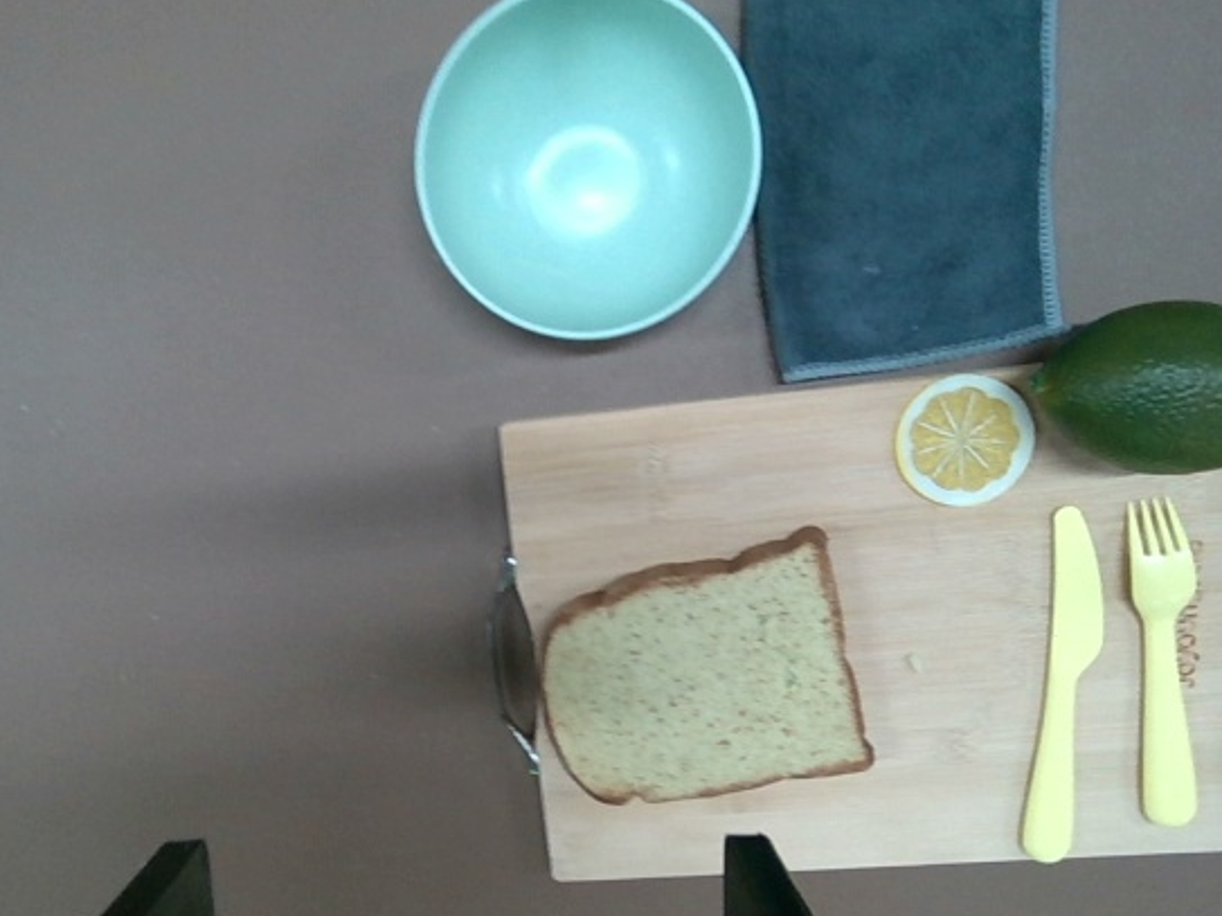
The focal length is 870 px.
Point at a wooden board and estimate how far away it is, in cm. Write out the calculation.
Location: (615, 494)
Endpoints: (867, 383), (889, 864)
Apparent size = √((889 - 867)² + (864 - 383)²) = 482 px
Physical size ≈ 23.7 cm
Depth = focal length × physical size / apparent size = 870 × 23.7 / 482 = 42.8 cm
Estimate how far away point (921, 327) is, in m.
0.38
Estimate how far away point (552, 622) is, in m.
0.41
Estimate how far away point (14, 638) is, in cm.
46.0
